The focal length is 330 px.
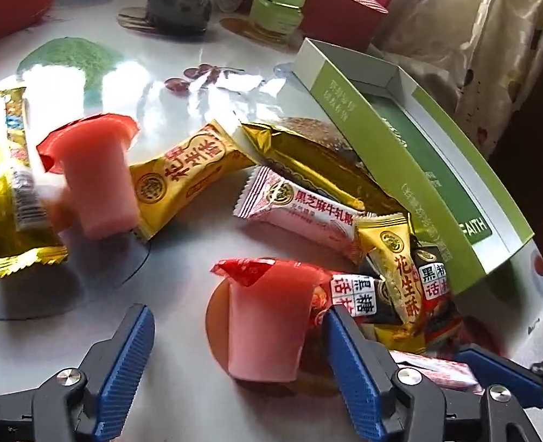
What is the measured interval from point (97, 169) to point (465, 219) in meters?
0.283

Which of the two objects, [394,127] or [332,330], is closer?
[332,330]

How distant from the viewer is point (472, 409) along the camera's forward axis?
6.7 cm

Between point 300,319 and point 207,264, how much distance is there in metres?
0.053

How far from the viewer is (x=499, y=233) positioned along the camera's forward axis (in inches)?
10.98

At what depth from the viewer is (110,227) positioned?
0.394 ft

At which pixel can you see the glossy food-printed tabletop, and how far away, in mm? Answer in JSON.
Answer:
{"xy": [184, 431], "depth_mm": 102}

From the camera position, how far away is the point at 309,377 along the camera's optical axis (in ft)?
0.440

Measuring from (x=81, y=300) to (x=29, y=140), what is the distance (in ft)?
0.327

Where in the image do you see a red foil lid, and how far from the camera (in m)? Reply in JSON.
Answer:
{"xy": [247, 271], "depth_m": 0.109}

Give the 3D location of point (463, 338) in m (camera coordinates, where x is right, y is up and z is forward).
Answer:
(0.129, -0.076, 0.184)

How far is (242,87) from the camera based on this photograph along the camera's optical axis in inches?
9.70

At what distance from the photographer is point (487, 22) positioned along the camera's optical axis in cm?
53.4

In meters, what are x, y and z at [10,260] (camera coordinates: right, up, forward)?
(-0.096, -0.015, 0.095)

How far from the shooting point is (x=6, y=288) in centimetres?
10.0

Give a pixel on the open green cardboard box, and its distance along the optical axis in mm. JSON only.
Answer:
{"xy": [417, 165], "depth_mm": 203}

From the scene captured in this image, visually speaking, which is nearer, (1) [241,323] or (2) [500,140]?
(1) [241,323]

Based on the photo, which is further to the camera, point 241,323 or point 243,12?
point 243,12

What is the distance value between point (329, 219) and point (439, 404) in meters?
0.112

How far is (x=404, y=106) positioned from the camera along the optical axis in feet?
1.165

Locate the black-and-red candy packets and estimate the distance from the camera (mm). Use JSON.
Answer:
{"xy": [357, 301], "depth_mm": 146}
